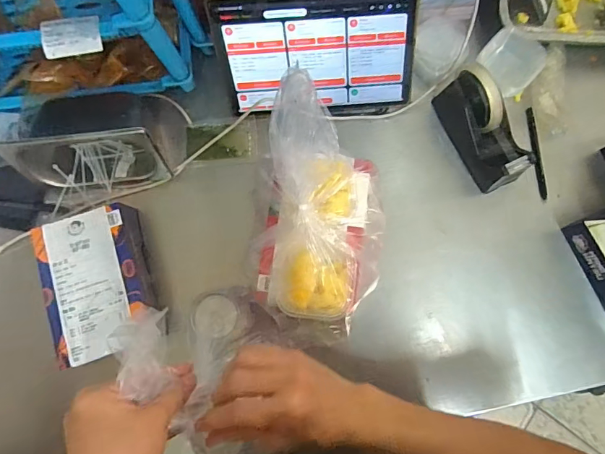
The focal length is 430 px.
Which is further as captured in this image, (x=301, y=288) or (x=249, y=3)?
(x=249, y=3)

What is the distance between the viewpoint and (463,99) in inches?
21.17

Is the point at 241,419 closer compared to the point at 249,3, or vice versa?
the point at 241,419

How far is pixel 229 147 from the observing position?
614 mm

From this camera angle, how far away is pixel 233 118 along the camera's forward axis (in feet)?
2.00

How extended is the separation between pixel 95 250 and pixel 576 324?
640mm

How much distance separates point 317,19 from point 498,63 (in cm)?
26.9

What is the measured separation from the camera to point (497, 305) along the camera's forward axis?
0.59 meters

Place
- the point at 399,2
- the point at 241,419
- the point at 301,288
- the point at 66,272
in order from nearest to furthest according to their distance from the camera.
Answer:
the point at 241,419 → the point at 301,288 → the point at 399,2 → the point at 66,272

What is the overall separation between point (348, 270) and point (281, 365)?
12.1 cm

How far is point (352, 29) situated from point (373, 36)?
0.03 m

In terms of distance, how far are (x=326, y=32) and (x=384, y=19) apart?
74mm

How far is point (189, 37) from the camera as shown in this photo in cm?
58.0

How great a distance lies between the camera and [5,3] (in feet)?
1.69

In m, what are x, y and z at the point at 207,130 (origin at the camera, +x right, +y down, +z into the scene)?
(-0.132, -0.139, 0.621)

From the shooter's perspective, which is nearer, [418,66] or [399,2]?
[399,2]

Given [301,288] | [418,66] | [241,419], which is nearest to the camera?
[241,419]

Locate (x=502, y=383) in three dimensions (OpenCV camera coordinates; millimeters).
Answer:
(265, 205, 563)

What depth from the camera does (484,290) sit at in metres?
0.59

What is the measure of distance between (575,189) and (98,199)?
66.1cm

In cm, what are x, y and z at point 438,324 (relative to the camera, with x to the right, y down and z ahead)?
(18.4, 13.0, 57.5)

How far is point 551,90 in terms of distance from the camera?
574 millimetres

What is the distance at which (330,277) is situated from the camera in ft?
1.43
